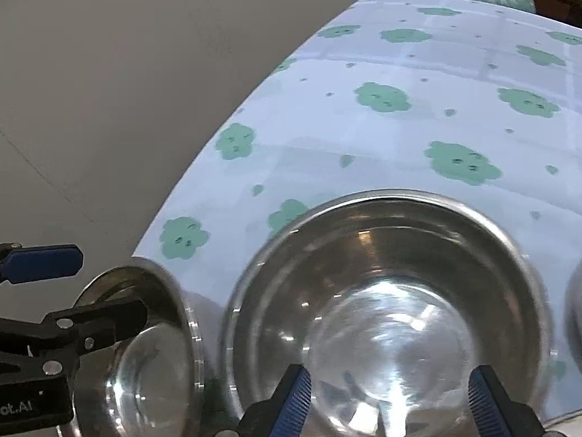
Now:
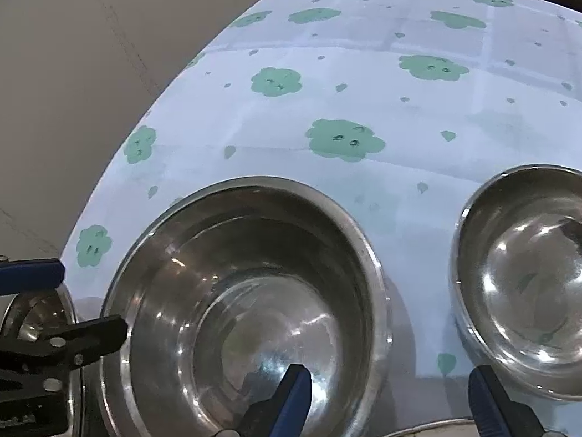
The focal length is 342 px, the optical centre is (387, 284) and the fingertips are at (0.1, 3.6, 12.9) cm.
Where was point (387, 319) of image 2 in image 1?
[548, 327]
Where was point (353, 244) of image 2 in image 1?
[515, 259]
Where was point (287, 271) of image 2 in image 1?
[422, 281]
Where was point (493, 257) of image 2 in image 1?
out of view
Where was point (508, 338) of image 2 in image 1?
out of view
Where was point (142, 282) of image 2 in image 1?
[275, 279]
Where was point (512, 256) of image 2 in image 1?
out of view
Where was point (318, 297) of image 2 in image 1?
[452, 308]
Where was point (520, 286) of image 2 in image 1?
out of view
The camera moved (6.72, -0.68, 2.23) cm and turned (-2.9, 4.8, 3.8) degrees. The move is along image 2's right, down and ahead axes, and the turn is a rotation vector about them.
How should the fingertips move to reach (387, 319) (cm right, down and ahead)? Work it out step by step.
In image 1: (548, 327)
Lens distortion: too large to triangulate
Depth ≈ 13.7 cm
Right of the camera = (x - centre x) · depth / focal length = (387 - 387) · 13.7 / 342 = 0.0 cm
Down from the camera = (y - centre y) · depth / focal length = (319 - 284) · 13.7 / 342 = 1.4 cm
From the fingertips = (right, down, depth) - fingertips = (0.0, 1.4, 13.7) - (0.1, 3.6, 12.9) = (-0.1, -2.2, 0.8) cm
Would closing now pinch that exact spot? no
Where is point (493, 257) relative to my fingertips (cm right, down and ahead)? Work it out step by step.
In image 1: out of view, so can't triangulate
Depth ≈ 17.6 cm
Right of the camera ≈ 5.7 cm
Down from the camera ≈ -1.4 cm
From the fingertips = (right, down, depth) - fingertips = (5.7, -1.4, 17.6) - (0.1, 3.6, 12.9) = (5.6, -5.0, 4.7) cm
Would closing now pinch that exact spot? no
